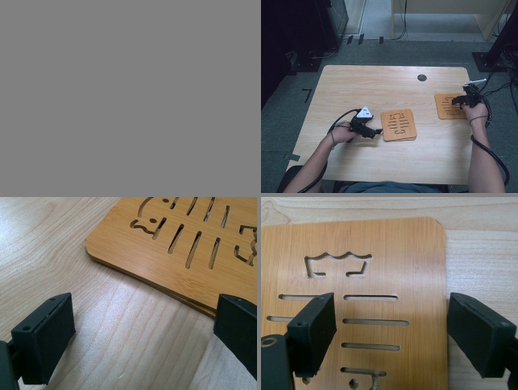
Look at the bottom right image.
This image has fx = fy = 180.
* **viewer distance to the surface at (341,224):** 12 cm.
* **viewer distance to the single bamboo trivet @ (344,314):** 11 cm.
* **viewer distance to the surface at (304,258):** 12 cm.
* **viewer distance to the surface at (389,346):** 11 cm.
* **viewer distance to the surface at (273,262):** 12 cm.
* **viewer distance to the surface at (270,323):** 12 cm.
